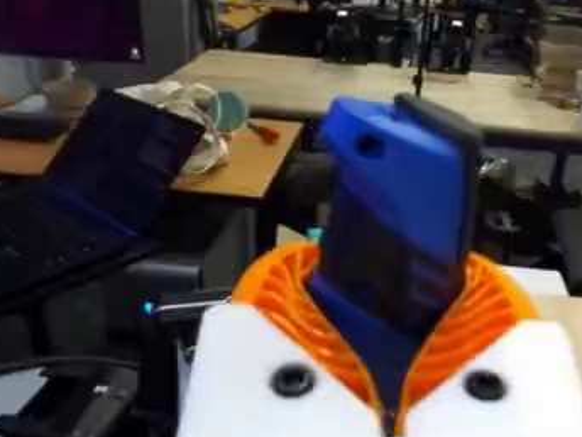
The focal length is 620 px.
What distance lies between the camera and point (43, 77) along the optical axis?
2121 millimetres

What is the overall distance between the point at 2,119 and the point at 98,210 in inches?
29.65

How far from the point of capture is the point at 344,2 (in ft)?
11.816

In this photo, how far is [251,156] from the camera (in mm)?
1537

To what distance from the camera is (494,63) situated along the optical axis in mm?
4153

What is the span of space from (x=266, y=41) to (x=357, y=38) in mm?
1218

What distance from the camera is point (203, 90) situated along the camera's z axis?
1.598m

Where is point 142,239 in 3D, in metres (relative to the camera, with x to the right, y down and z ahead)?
(-0.211, 0.030, 0.935)

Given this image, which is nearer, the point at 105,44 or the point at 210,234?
the point at 210,234

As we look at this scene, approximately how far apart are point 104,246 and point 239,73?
1.461 m

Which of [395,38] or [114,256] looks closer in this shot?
[114,256]

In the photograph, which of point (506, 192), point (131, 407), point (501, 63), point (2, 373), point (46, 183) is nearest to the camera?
point (131, 407)

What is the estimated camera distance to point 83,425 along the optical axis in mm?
371

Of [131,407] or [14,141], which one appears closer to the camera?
[131,407]

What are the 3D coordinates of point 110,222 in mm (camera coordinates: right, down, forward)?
(-267, 6, 976)

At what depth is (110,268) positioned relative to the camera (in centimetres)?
88.7

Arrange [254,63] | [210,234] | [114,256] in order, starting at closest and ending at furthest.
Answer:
[114,256] → [210,234] → [254,63]

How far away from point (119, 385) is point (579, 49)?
6.509 feet

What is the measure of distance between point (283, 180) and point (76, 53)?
80.5 cm

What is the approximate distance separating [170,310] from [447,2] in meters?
3.467

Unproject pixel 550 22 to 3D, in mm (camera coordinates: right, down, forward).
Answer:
(878, -665, 1993)

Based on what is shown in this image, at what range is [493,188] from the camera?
6.947 feet

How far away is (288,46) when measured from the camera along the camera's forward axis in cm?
360.1
